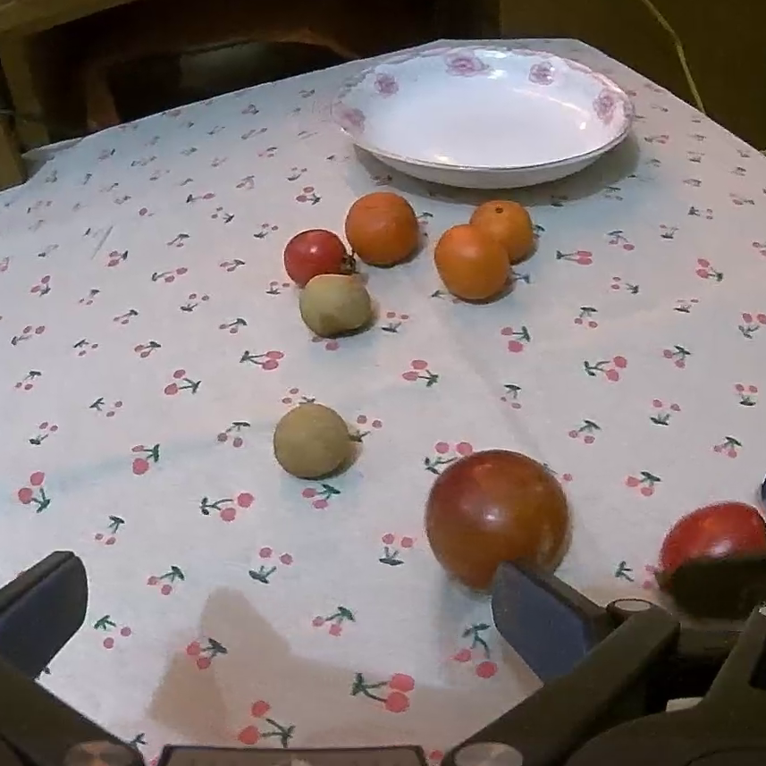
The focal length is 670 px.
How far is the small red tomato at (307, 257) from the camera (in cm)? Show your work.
True size: about 2.8 cm
Edge pixels: (284, 264), (345, 247)
Apparent size = sqrt((345 - 284)^2 + (264 - 247)^2) = 63 px
Depth = focal length * true size / apparent size = 670 * 2.8 / 63 = 29.8 cm
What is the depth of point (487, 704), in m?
0.165
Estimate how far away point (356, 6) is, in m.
0.530
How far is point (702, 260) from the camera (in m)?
0.269
